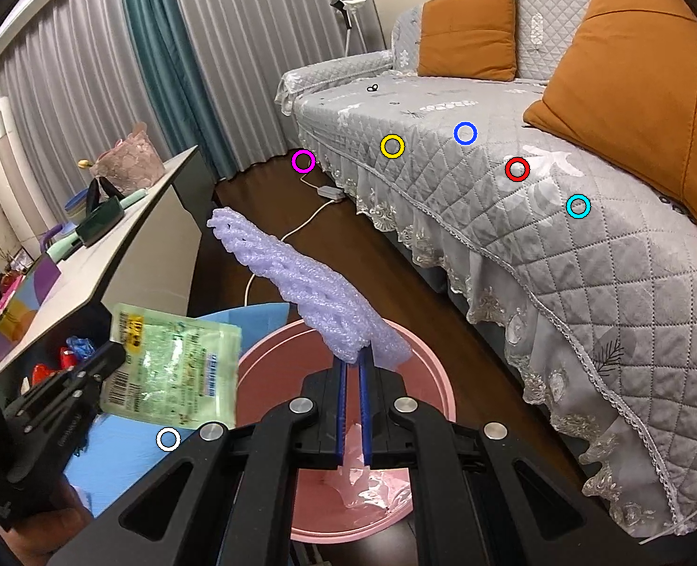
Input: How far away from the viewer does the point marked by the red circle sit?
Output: The camera sees the point marked by the red circle at a depth of 23.8 cm.
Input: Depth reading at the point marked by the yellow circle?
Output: The depth of the point marked by the yellow circle is 47.0 cm.
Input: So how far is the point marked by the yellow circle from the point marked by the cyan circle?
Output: Straight-line distance, the point marked by the yellow circle to the point marked by the cyan circle: 36.0 cm.
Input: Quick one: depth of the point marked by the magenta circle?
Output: The point marked by the magenta circle has a depth from the camera of 172.6 cm.
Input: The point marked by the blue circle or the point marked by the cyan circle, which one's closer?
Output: Between the point marked by the cyan circle and the point marked by the blue circle, the one more in the foreground is the point marked by the cyan circle.
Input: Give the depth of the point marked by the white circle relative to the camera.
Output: The point marked by the white circle is at a depth of 21.8 cm.
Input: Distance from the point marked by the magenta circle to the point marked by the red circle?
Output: The straight-line distance between the point marked by the red circle and the point marked by the magenta circle is 169.3 cm.
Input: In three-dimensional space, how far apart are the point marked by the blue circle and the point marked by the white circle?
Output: As the crow flies, the point marked by the blue circle to the point marked by the white circle is 48.7 cm.
